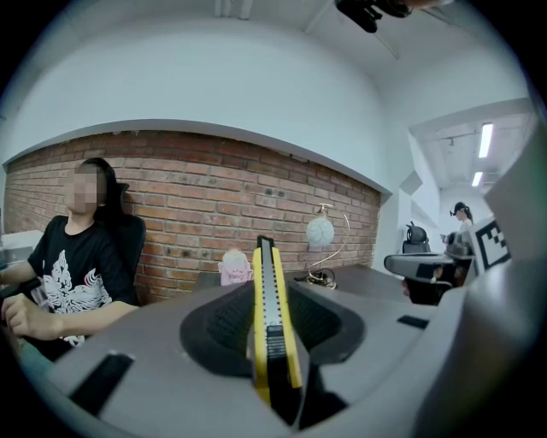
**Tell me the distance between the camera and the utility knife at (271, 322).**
about 88 millimetres

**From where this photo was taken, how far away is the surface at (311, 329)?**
about 68 millimetres

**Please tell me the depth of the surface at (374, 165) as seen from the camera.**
about 794 millimetres

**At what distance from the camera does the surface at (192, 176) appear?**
about 532 millimetres

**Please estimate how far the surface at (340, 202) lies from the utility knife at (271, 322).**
about 918 millimetres

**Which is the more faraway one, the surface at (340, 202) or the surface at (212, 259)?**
the surface at (340, 202)

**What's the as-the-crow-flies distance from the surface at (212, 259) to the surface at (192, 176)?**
about 408 millimetres

